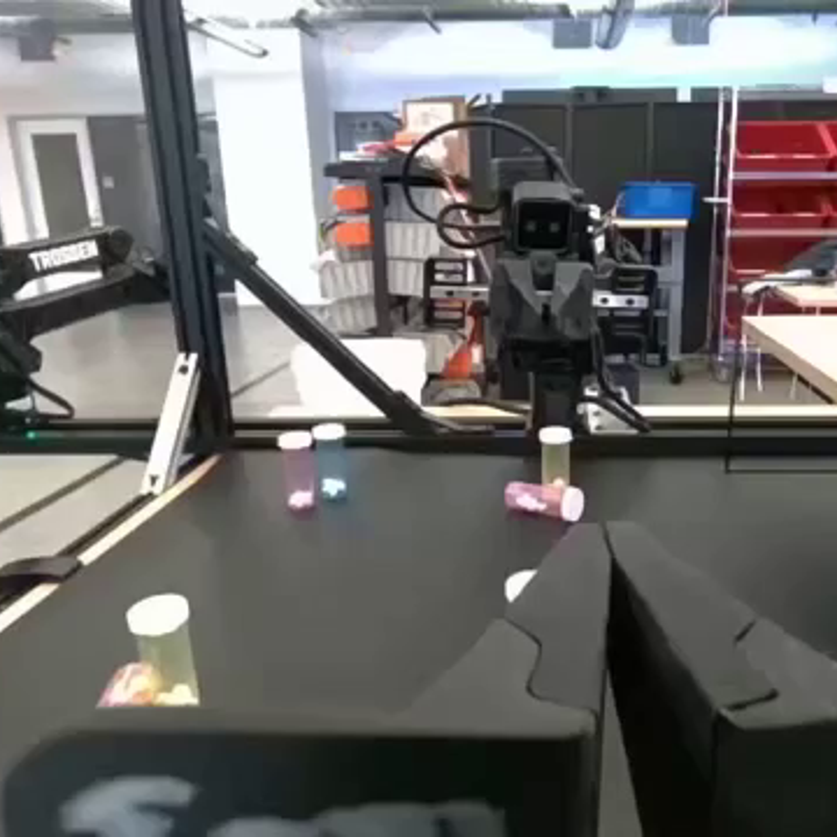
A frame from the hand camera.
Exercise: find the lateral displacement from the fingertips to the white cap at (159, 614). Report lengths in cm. left: 19 cm
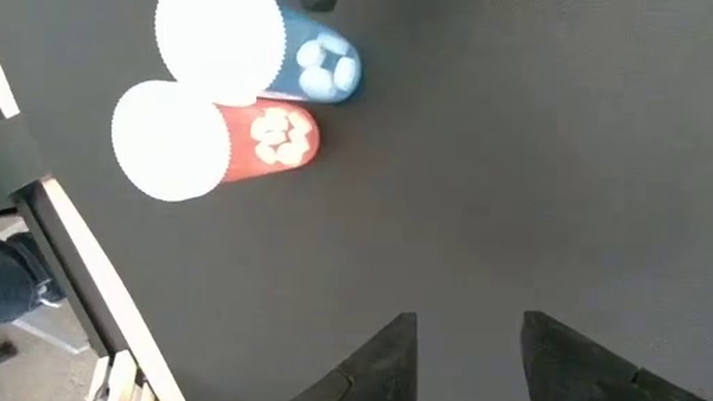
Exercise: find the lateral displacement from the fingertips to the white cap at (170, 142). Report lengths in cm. left: 7 cm
